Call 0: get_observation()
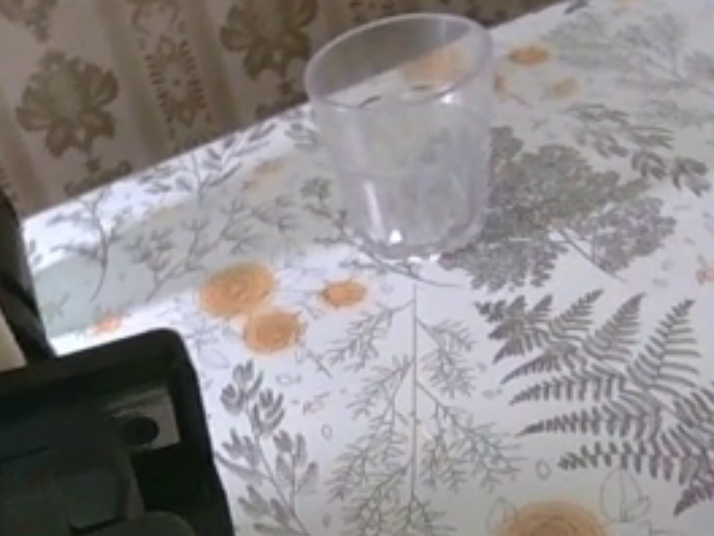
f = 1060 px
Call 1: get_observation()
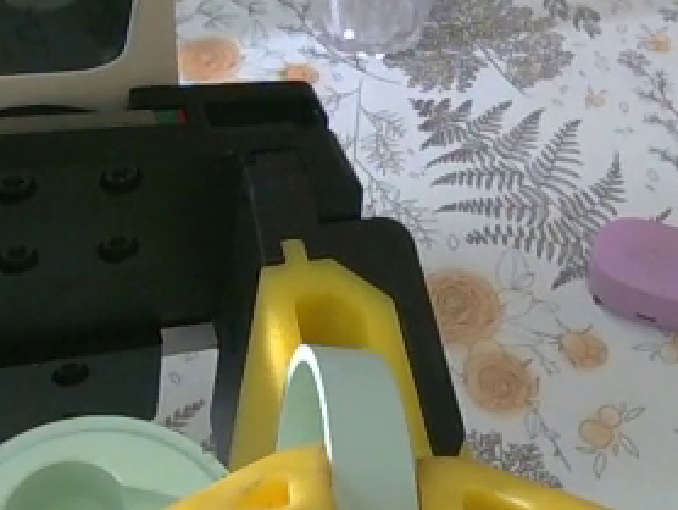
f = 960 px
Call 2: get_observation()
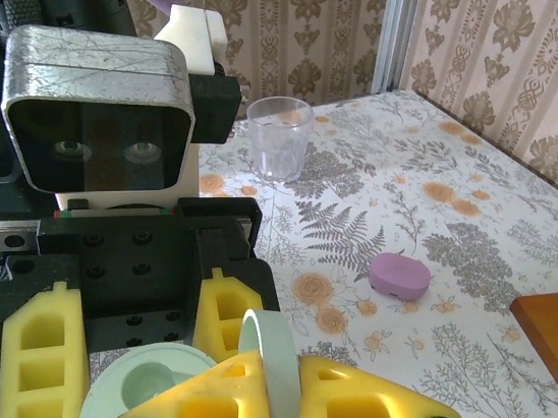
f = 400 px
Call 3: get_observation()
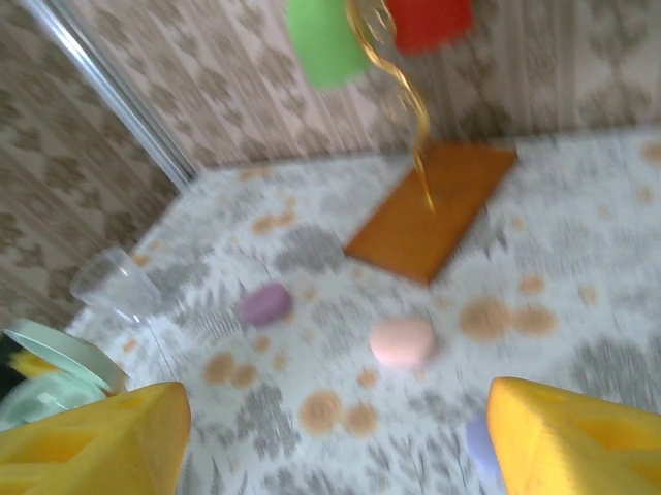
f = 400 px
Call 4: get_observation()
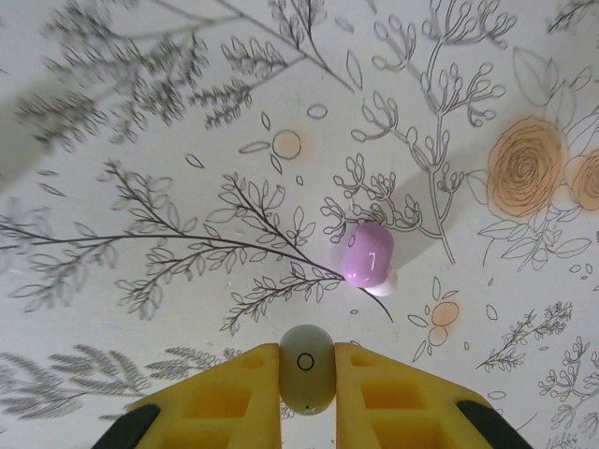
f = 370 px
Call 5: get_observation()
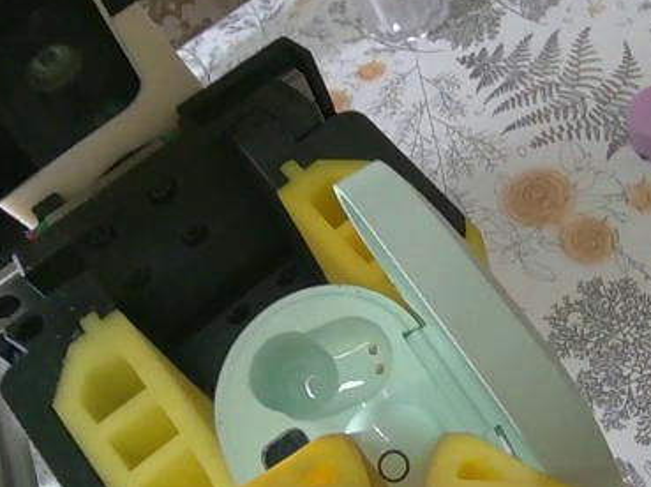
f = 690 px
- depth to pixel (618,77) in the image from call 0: 62cm
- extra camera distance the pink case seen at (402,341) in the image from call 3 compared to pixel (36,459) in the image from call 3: 29cm
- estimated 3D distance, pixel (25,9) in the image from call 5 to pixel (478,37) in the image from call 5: 42cm
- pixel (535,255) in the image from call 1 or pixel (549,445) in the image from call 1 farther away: Pixel (535,255) in the image from call 1
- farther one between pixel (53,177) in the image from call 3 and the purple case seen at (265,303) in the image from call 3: Pixel (53,177) in the image from call 3
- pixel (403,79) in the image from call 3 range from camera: 37cm
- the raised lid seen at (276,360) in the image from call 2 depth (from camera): 8cm
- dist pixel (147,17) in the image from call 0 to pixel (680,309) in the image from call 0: 38cm
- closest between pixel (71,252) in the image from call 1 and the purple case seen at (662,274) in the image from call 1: Pixel (71,252) in the image from call 1
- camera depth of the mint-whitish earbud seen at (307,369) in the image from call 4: 9cm
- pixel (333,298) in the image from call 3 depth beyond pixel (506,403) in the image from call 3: 38cm
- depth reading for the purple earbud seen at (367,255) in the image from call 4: 12cm
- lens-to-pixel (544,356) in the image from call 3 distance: 33cm
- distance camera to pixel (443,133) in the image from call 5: 44cm
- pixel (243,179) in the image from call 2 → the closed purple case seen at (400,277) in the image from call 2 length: 25cm
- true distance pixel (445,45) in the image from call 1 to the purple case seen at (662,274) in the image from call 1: 21cm
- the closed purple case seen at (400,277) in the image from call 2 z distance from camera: 39cm
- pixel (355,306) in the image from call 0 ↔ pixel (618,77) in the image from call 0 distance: 22cm
